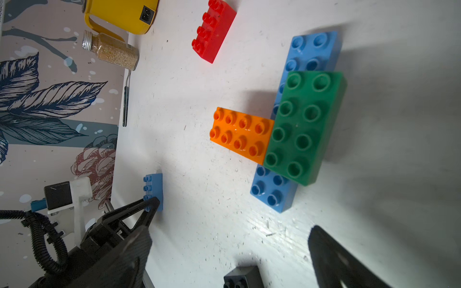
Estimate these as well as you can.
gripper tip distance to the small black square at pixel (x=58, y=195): 27.0 centimetres
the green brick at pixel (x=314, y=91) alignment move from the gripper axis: 5.0 centimetres right and 7.0 centimetres up
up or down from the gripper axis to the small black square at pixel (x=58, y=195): down
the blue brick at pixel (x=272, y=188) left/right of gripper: right
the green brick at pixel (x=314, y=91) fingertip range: 9.3 centimetres
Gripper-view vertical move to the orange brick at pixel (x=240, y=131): up
